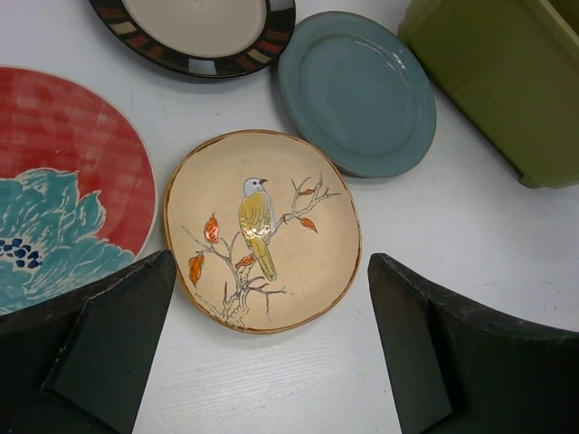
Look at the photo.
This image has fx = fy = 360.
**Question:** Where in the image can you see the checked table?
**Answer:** I can't see the checked table here.

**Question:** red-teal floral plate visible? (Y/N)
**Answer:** Y

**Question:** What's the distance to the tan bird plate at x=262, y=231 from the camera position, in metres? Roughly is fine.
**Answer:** about 0.35 m

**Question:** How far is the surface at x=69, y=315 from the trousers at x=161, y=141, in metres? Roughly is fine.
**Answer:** I don't see the trousers anywhere in the frame.

